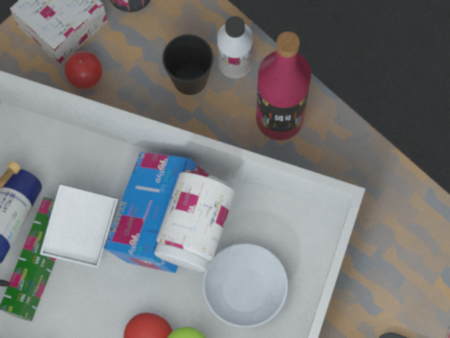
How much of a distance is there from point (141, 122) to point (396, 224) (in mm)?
423

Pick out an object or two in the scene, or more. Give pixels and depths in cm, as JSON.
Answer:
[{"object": "bottle", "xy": [283, 89], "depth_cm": 158.6}]

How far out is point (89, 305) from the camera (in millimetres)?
1701

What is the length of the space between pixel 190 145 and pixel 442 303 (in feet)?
1.473

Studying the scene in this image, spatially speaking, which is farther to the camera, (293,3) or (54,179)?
(293,3)

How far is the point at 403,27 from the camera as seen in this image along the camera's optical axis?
2.681 m

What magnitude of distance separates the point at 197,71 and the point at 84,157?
229 mm

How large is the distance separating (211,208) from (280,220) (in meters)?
0.190

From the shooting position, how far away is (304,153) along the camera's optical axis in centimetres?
177.1

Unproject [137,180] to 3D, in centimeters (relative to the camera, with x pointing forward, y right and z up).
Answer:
(169.3, -13.1, -1.7)

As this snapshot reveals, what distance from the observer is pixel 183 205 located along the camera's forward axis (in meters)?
1.580

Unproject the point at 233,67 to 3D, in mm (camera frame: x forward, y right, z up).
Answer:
(1763, 14, 159)

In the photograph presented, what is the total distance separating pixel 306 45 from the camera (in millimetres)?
2671

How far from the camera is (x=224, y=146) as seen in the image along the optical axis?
1650 mm

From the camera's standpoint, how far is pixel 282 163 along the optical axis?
1641mm

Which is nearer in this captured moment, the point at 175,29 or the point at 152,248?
the point at 152,248

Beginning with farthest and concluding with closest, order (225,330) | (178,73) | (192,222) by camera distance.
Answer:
(178,73) → (225,330) → (192,222)

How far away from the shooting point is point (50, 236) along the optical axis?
5.487 feet
